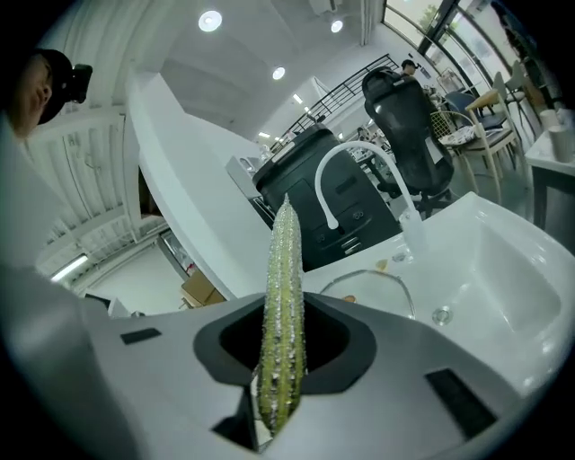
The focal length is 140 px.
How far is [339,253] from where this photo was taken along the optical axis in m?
0.726

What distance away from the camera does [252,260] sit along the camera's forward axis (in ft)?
1.582

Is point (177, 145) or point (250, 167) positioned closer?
point (177, 145)

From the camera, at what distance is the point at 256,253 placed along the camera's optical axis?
1.674 feet

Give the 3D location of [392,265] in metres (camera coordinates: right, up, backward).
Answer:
(0.311, -0.116, -0.337)

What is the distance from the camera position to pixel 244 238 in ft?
1.653

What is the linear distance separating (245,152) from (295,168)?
7.280ft

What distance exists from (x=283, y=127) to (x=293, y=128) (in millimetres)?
397

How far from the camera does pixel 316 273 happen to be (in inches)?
21.56

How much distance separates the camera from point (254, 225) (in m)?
0.571

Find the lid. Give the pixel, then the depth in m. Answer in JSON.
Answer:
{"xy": [373, 285], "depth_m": 0.334}

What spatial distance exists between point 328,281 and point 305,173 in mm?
505

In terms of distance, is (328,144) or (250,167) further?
(250,167)

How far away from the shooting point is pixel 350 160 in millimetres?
594

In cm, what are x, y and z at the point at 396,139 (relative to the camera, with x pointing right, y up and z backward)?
(63.6, 50.7, -58.3)

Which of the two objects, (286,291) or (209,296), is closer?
(286,291)

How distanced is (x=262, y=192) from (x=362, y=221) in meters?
0.574

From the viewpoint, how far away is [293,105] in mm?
4183
